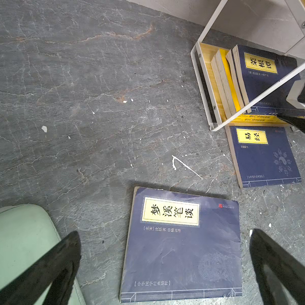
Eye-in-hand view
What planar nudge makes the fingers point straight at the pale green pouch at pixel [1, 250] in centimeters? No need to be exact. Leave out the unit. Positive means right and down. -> (-15, +7)
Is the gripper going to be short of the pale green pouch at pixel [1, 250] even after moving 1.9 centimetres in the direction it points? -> yes
